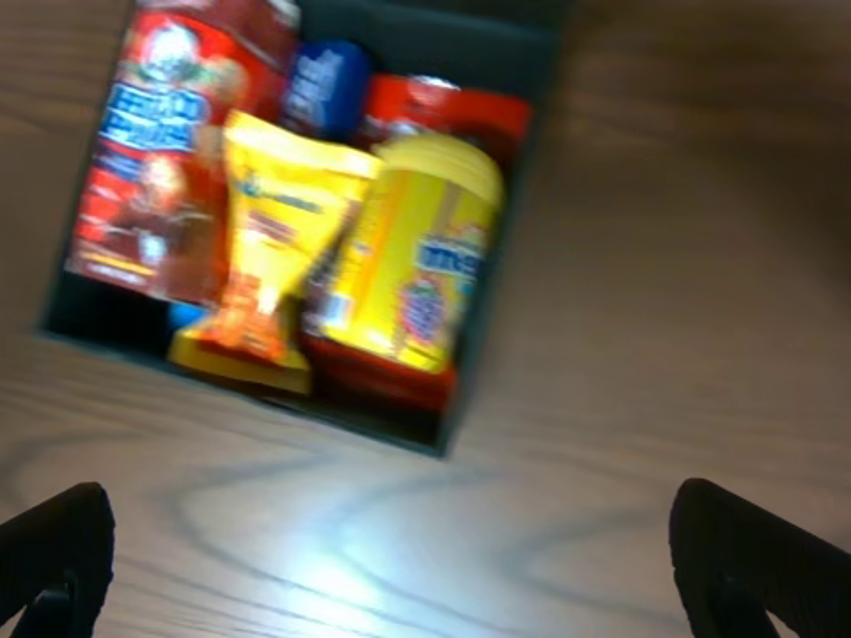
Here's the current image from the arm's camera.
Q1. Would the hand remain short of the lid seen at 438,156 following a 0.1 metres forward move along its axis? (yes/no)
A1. Yes.

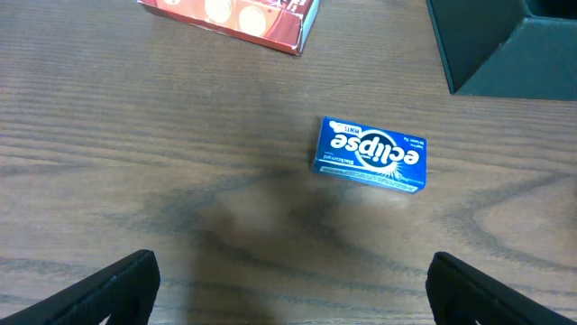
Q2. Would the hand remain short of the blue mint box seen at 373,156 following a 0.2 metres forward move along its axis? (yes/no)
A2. No.

